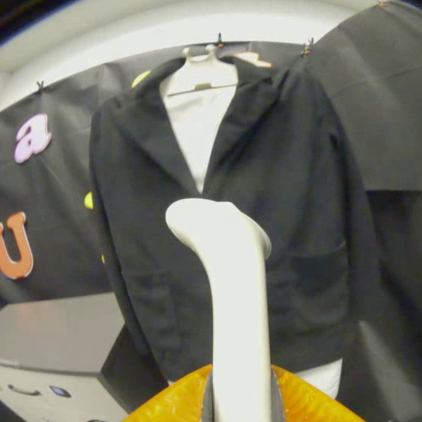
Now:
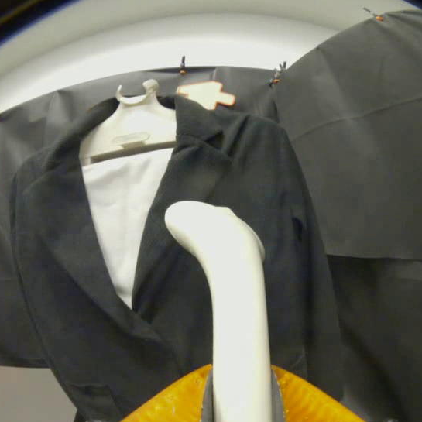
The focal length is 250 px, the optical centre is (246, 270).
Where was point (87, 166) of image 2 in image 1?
[167, 98]
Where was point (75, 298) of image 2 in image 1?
[155, 186]
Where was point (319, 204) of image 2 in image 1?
[354, 150]
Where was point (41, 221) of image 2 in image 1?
[132, 130]
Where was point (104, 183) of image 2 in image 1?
[183, 107]
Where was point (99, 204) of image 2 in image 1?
[180, 123]
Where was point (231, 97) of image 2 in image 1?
[268, 64]
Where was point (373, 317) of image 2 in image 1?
[406, 251]
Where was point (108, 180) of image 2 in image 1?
[186, 106]
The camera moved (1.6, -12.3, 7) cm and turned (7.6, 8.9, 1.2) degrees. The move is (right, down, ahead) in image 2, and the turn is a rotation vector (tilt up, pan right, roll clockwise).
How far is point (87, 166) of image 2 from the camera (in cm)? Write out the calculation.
In image 1: (167, 98)
Lens distortion: too large to triangulate
Depth by eye ≈ 22.6 cm
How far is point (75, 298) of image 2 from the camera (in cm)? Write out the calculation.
In image 1: (155, 186)
Lens distortion: too large to triangulate
Depth by eye ≈ 22.6 cm
